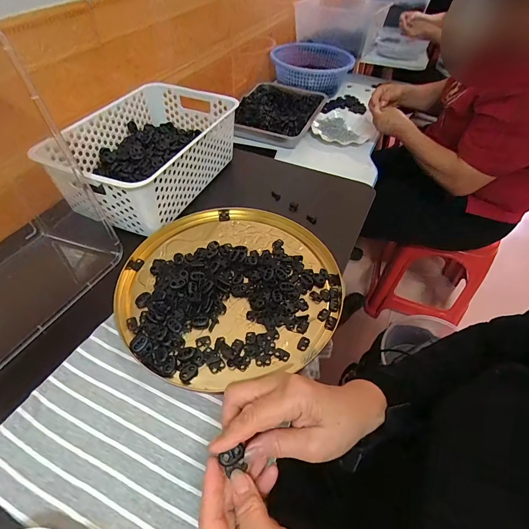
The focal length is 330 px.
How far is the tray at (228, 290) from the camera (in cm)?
46.1
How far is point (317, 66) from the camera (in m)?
1.094
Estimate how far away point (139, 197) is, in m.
0.529
